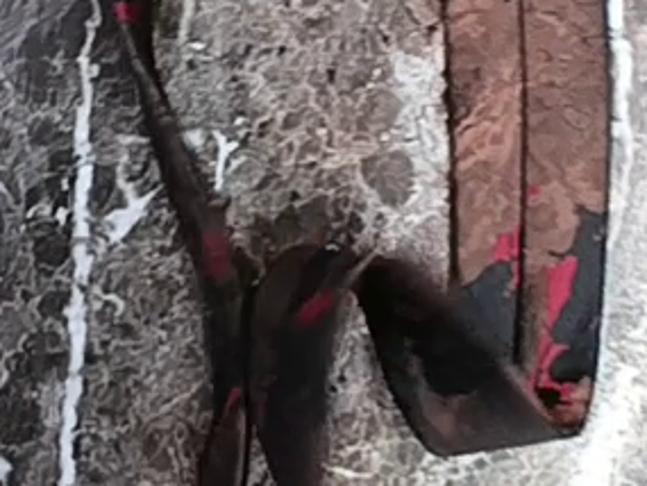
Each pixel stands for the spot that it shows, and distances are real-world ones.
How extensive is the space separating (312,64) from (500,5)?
0.061 metres

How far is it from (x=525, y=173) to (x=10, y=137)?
0.166m

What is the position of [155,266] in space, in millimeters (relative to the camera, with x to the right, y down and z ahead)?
(-52, 7, 238)

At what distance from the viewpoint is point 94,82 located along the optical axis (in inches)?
9.63

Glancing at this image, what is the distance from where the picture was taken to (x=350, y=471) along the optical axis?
228 millimetres

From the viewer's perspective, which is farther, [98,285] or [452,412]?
[98,285]

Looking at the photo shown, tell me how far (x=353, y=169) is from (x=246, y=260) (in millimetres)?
42

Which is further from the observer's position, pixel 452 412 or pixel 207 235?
pixel 207 235

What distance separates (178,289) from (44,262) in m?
0.047

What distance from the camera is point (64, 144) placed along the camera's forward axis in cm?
24.4

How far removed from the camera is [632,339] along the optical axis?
0.725ft

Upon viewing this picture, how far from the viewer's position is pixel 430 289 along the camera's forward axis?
0.226 meters

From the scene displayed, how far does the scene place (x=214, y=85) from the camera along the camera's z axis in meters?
0.240

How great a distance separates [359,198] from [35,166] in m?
0.107

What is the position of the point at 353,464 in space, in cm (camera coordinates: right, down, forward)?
(1.0, 6.5, 22.7)

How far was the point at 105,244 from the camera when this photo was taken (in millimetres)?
240

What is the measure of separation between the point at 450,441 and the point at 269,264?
0.075 metres

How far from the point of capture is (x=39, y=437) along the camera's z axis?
0.239m

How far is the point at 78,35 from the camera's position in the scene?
24.7cm

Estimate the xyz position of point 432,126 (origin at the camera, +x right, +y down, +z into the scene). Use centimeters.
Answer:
(3.3, -3.5, 23.2)
